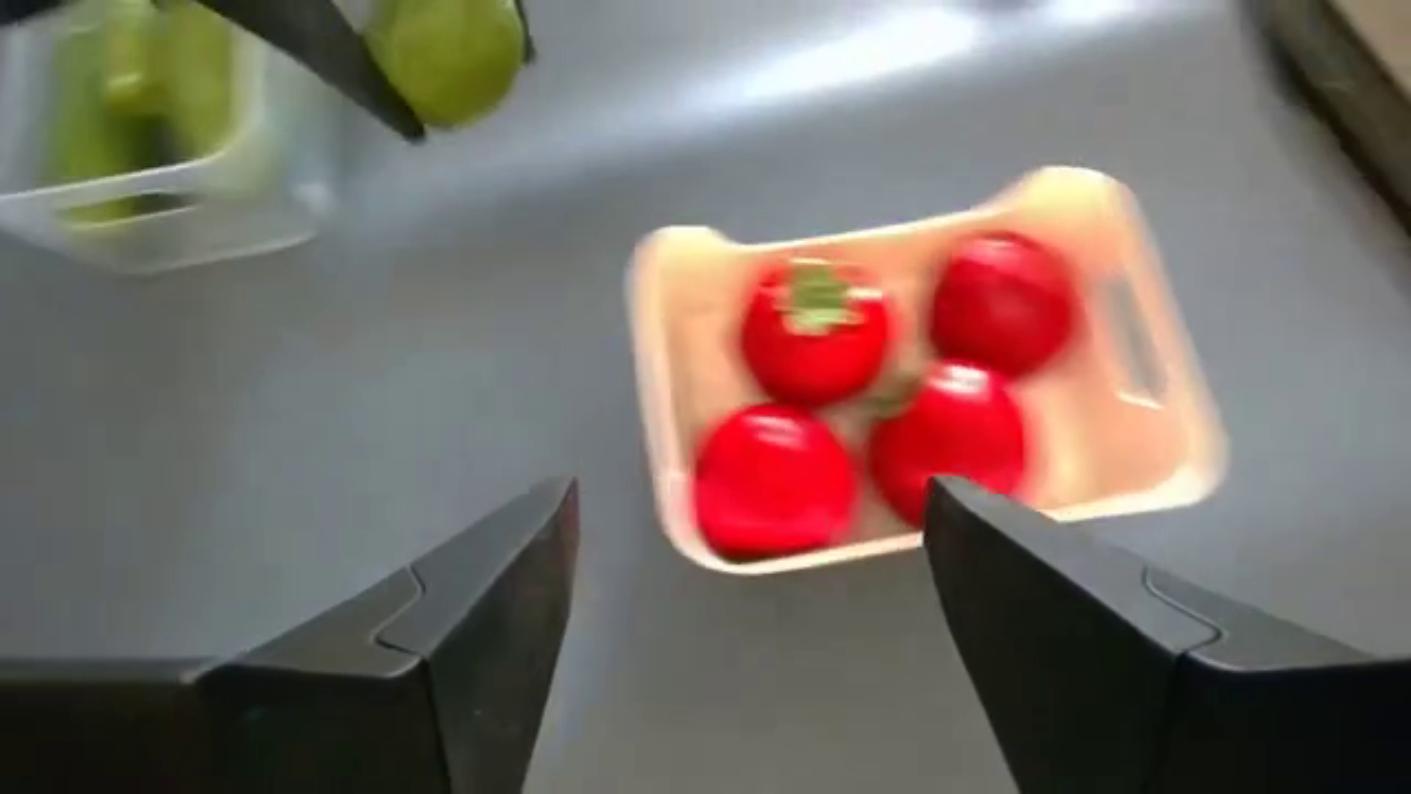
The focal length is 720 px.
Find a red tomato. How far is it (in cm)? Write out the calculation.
Location: (777, 481)
Opposite edges: (695, 479), (856, 479)
Apparent size = 856 - 695 = 161 px
True size ≈ 6.3 cm
Depth = focal length × true size / apparent size = 720 × 6.3 / 161 = 28.2 cm
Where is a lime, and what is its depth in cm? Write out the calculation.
Location: (448, 43)
Opposite edges: (380, 63), (521, 63)
Apparent size = 521 - 380 = 141 px
True size ≈ 4.3 cm
Depth = focal length × true size / apparent size = 720 × 4.3 / 141 = 22.0 cm
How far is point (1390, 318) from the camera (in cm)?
34.9
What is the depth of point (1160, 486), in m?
0.27
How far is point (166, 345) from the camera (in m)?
0.37
